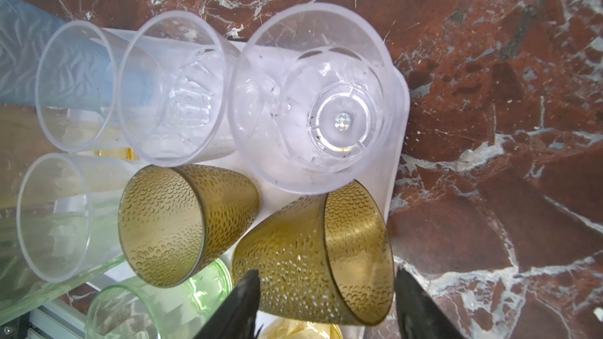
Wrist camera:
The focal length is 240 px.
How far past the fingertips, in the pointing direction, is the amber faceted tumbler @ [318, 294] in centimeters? 0.8 centimeters.
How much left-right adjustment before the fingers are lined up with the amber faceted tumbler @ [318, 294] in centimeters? 0.2 centimeters to the left.
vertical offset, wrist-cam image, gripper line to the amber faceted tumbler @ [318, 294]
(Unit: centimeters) 2.0 centimeters down.
